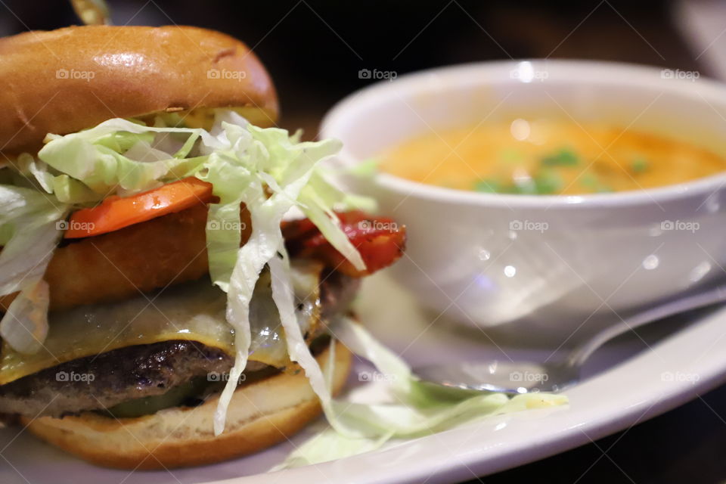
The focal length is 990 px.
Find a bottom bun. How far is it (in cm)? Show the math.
Location: (195, 424)
Endpoints: (34, 433), (340, 388)
Size in the image = √((340 - 34)² + (433 - 388)²) = 309 px
Physical size ≈ 9.9 cm
Distance = focal length × physical size / size in the image = 990 × 9.9 / 309 = 31.7 cm
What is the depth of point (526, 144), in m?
0.445
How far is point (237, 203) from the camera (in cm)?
31.0
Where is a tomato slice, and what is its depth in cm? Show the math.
Location: (138, 207)
Endpoints: (66, 230), (210, 186)
Size in the image = √((210 - 66)² + (230 - 186)²) = 151 px
Physical size ≈ 4.5 cm
Distance = focal length × physical size / size in the image = 990 × 4.5 / 151 = 29.5 cm
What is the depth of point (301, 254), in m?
0.344
